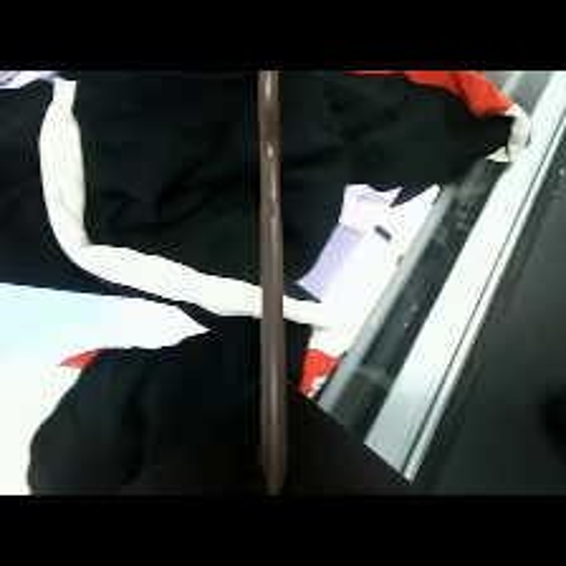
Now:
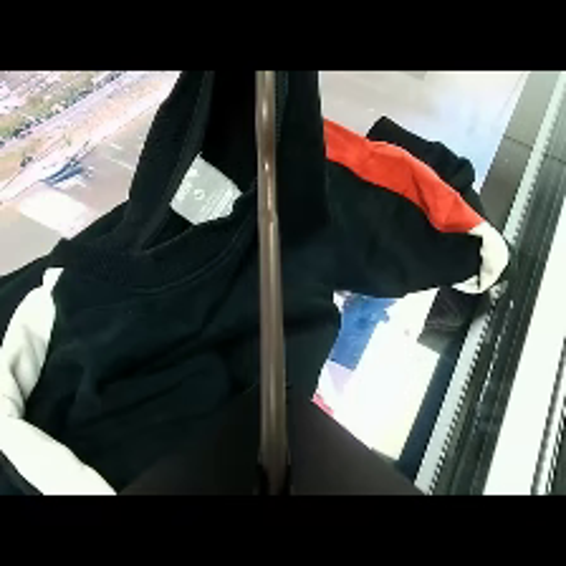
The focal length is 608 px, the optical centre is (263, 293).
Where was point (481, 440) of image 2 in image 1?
[457, 235]
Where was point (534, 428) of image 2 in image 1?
[498, 233]
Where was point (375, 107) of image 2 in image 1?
out of view
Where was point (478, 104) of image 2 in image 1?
out of view
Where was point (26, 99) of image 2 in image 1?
out of view
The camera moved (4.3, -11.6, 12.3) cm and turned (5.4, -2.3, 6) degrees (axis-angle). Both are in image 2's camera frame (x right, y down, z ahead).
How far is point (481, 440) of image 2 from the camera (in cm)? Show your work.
Same point in image 1: (457, 235)
Lens distortion: small
Without the rotation = (457, 235) rotated by (-5.4, 2.3, -6) degrees = (479, 271)
Disparity in y = 271 - 440 = -169 px
Pixels from centre = 271 - 293 = -22 px
Depth = (focal length × move down - pixels from centre × move ahead) / disparity = (608 × (-11.6) - (-22) × 12.3) / (-169) = (-7052.8 - (-270.6)) / (-169) = -6782.2 / (-169) = 40.1 cm
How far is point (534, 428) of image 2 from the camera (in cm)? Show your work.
Same point in image 1: (498, 233)
Lens distortion: small
Without the rotation = (498, 233) rotated by (-5.4, 2.3, -6) degrees = (520, 264)
Disparity in y = 264 - 428 = -164 px
Pixels from centre = 264 - 293 = -29 px
Depth = (focal length × move down - pixels from centre × move ahead) / disparity = (608 × (-11.6) - (-29) × 12.3) / (-164) = (-7052.8 - (-356.7)) / (-164) = -6696.1 / (-164) = 40.8 cm
